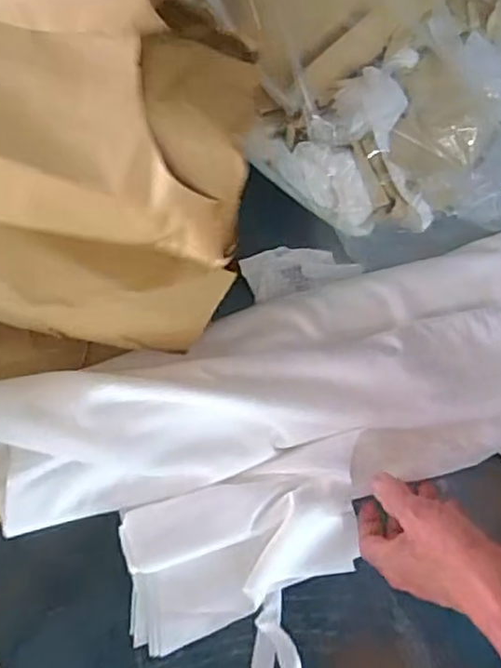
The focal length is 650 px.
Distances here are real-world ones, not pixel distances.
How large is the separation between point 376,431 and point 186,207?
0.832 ft

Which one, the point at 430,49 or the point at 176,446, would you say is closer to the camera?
the point at 176,446

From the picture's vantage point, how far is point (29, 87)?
17.30 inches

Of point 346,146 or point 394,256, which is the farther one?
point 394,256

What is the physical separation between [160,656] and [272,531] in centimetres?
11.7

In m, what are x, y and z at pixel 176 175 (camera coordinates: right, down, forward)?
(-0.052, -0.111, 0.445)

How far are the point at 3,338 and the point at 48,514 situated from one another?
170 mm

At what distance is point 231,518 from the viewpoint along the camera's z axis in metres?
0.55

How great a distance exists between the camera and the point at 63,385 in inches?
21.86

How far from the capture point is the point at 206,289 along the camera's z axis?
550 millimetres

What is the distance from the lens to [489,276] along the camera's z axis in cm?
60.6

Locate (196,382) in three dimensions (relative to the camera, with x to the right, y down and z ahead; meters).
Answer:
(-0.043, 0.037, 0.550)

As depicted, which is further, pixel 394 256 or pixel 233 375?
pixel 394 256

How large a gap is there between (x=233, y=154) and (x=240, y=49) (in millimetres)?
102

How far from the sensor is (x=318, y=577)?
1.825ft

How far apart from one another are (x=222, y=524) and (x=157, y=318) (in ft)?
0.56

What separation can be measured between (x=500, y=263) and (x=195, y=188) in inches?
12.70

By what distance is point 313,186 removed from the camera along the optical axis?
0.58 metres

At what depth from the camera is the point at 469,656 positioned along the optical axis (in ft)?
1.80

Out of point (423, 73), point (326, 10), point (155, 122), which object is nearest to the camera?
point (155, 122)

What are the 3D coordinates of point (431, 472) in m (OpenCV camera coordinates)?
(0.154, 0.113, 0.571)

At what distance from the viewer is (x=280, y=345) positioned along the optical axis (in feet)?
1.94

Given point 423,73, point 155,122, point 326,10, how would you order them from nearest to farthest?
point 155,122 → point 326,10 → point 423,73
